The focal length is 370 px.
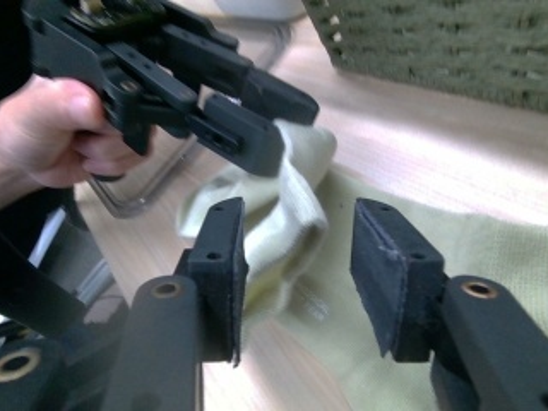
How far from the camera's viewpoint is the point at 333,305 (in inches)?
6.22

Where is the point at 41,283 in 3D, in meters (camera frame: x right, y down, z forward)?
(-0.316, 0.106, 0.497)

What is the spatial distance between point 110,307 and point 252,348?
23.8 centimetres

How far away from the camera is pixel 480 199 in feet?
0.49

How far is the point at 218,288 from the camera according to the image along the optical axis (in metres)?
0.07

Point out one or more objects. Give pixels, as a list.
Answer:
- cloth [281,232]

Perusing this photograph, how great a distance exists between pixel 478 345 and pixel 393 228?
31 mm

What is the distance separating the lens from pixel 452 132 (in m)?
0.17

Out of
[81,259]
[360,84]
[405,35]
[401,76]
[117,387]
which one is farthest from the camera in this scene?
[81,259]

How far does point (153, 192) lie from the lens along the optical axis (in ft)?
0.89

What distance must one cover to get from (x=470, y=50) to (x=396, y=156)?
53 mm

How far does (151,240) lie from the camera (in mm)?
247

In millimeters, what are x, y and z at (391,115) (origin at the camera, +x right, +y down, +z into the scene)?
(62, -47, 197)

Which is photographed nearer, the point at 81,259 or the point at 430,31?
the point at 430,31

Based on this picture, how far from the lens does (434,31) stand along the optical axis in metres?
0.16

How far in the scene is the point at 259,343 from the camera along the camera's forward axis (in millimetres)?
168

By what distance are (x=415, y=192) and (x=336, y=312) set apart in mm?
63

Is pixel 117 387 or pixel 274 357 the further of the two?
pixel 274 357
